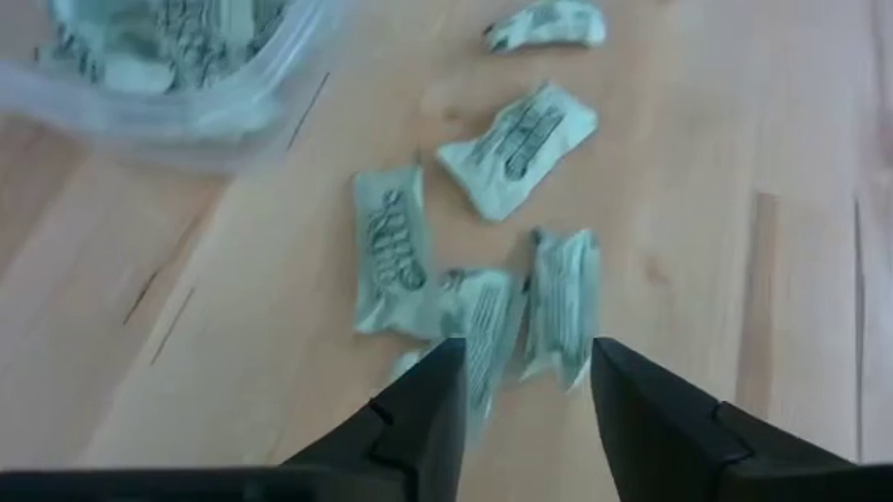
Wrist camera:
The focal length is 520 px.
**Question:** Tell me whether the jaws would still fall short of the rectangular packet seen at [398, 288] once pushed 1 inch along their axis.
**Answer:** yep

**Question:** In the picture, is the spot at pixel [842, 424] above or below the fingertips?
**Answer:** below

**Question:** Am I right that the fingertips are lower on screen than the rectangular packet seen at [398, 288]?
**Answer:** yep

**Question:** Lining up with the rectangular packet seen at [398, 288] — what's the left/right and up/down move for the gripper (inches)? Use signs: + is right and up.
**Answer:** [-1.5, 0.0]

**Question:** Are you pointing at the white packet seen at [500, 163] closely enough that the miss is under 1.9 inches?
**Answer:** yep

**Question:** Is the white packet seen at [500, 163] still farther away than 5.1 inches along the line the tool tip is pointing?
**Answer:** nope

